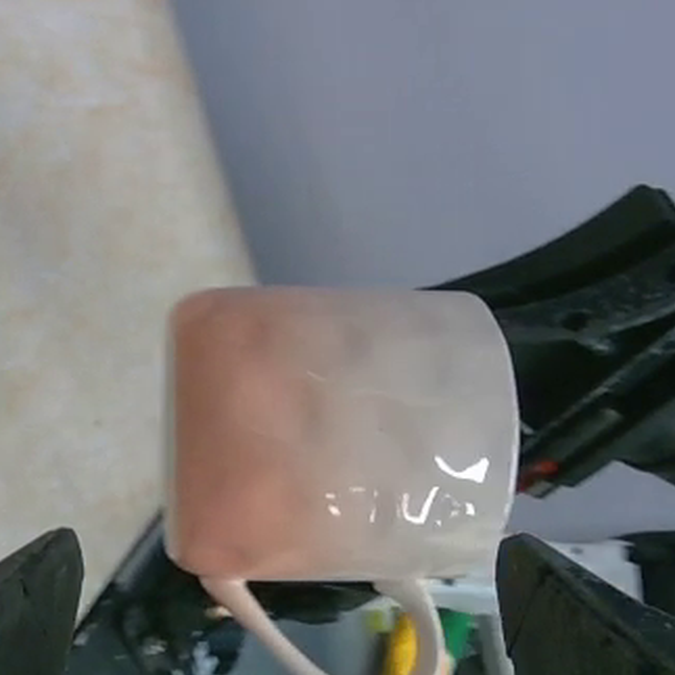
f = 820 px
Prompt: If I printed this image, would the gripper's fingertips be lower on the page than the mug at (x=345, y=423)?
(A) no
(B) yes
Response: (B) yes

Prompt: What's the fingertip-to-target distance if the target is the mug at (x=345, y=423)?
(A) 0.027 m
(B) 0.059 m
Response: (B) 0.059 m

